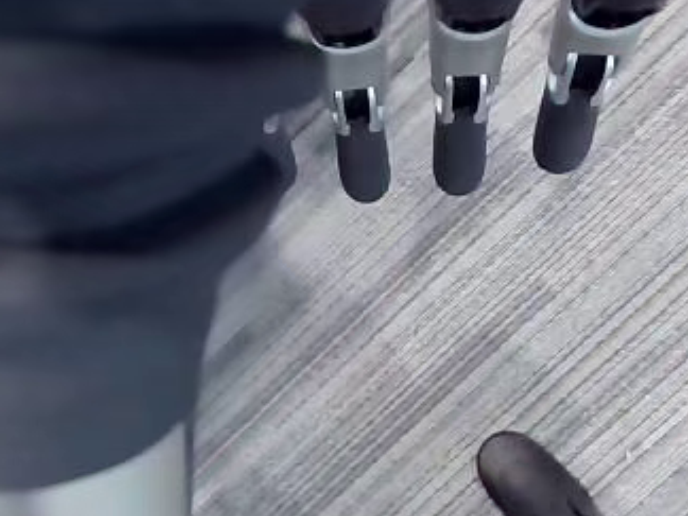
whether the point at (604, 75) is farther from the viewer than the point at (542, 434)

No

whether the point at (502, 457) is farther from the viewer than the point at (124, 177)

Yes

whether the point at (623, 359) is farther from the viewer than the point at (102, 285)

Yes

Please verify whether the lens is less than 1.1 inches from the point at (158, 319).

No

How far apart are the point at (623, 359) and the point at (502, 457) in real space, point to point? I need it in inches. Round it.

approx 5 inches

